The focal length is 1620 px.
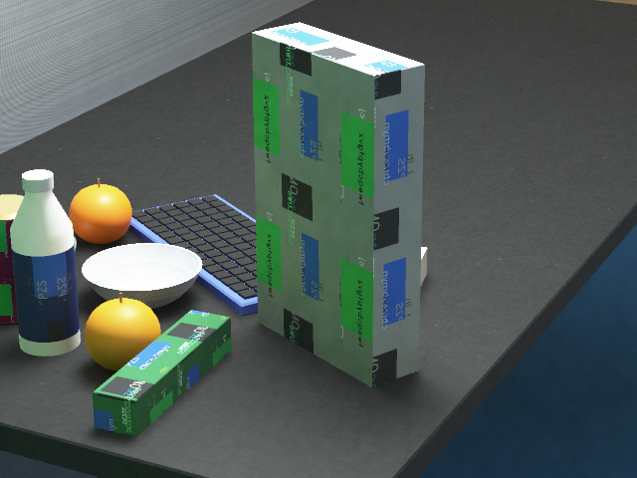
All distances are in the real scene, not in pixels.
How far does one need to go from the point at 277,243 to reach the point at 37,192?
24.0 centimetres

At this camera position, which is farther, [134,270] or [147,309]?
[134,270]

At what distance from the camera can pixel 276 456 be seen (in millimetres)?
1419

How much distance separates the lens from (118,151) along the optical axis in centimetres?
216.4

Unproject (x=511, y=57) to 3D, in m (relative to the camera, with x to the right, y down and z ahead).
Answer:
(0.306, -0.289, 2.572)

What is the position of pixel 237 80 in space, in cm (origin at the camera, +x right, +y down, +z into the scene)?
(-12.4, -24.2, 246.5)

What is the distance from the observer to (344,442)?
1441mm

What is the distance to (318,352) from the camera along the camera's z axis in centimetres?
159.3

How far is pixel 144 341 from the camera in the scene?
1.541m

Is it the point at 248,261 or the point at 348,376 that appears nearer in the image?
the point at 348,376

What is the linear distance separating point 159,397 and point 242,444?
0.315 feet

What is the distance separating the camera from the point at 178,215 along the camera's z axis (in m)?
1.903

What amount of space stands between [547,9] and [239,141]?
0.871m

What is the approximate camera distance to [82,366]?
1.580m

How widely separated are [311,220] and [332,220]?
0.036 m

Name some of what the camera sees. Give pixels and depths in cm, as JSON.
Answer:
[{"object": "bowl", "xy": [142, 273], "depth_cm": 176.3}]

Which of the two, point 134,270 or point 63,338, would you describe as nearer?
point 63,338

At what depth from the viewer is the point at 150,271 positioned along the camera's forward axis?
5.788ft
